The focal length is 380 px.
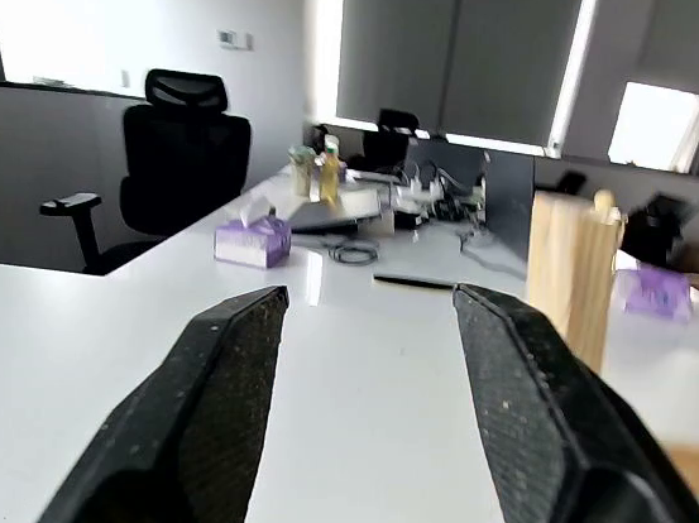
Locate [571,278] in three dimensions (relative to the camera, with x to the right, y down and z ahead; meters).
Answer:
(0.087, 0.007, 0.147)

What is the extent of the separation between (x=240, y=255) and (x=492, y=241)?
685 mm

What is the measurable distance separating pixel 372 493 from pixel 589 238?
0.23 meters

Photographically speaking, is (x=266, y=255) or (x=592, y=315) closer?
(x=592, y=315)

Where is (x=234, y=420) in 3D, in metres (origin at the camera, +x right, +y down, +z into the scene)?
(-0.020, 0.028, 0.067)

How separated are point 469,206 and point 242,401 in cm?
131.5

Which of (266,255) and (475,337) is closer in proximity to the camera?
(475,337)

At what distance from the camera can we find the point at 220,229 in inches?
25.58

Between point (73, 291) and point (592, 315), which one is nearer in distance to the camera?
point (592, 315)

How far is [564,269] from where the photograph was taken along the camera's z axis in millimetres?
150

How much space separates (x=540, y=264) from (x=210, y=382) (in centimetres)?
15.2

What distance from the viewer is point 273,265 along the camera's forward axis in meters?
0.68

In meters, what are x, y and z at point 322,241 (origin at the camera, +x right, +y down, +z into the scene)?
(-0.058, -0.043, 0.842)

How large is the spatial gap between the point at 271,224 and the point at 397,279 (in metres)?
0.25

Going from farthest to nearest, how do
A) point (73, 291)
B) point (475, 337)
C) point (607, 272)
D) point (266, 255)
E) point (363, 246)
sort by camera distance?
1. point (363, 246)
2. point (266, 255)
3. point (73, 291)
4. point (607, 272)
5. point (475, 337)

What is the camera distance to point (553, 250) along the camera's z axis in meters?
0.16

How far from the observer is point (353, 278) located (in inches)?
26.42

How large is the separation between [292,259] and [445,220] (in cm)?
65.2

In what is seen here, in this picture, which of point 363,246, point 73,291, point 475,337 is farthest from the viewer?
point 363,246

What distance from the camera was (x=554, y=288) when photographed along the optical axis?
6.13 inches

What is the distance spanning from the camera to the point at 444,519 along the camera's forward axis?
0.869 feet

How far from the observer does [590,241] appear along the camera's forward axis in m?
0.14

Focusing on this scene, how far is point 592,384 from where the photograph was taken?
0.06 metres
